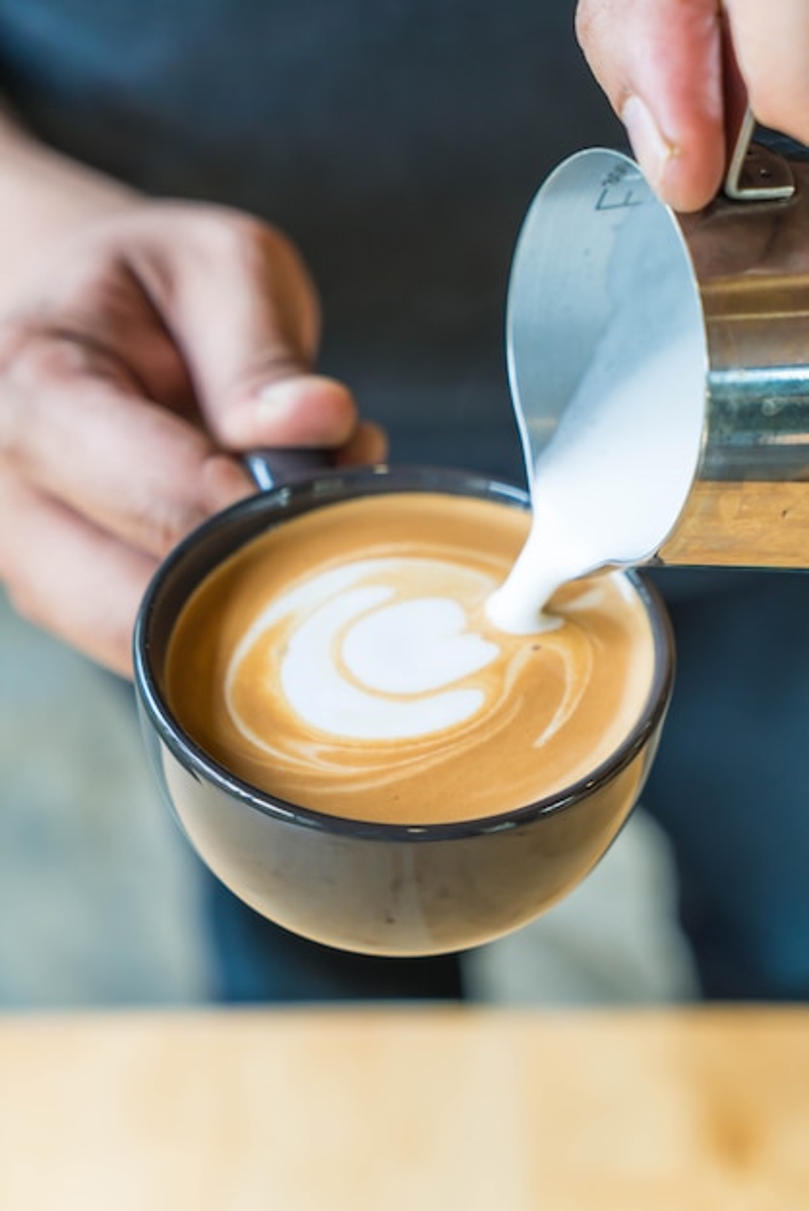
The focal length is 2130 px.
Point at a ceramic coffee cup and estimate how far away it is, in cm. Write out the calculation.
Location: (378, 856)
Opposite edges: (142, 612), (552, 902)
Size in pixels = √((552 − 142)² + (902 − 612)²) = 502 px
Actual size ≈ 9.5 cm
Depth = focal length × actual size / size in pixels = 2130 × 9.5 / 502 = 40.3 cm
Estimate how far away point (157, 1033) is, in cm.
54.6
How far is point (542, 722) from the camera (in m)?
0.44
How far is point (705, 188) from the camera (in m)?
0.36
